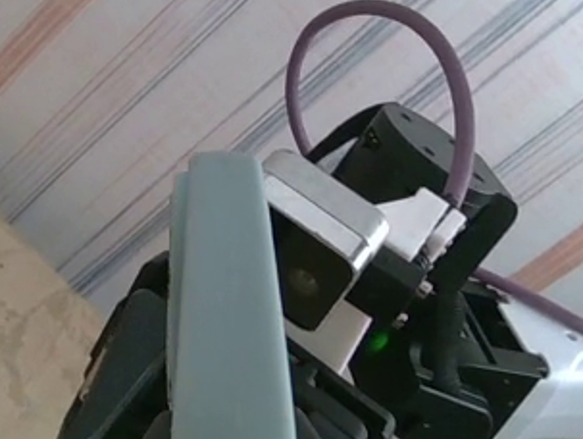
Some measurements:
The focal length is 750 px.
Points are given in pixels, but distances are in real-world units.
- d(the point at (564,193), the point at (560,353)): 42.7 cm
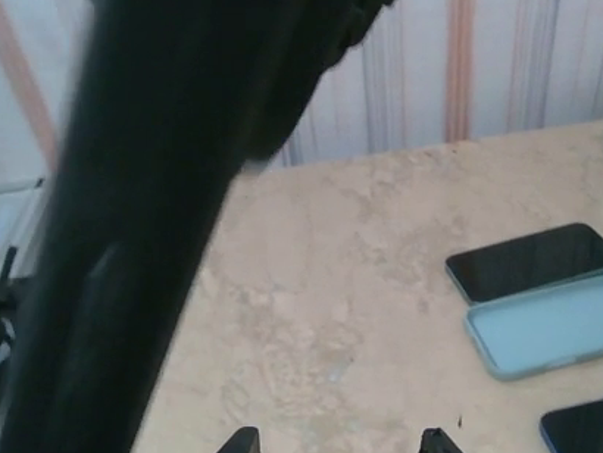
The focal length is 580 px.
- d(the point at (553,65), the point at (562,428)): 52.2 cm
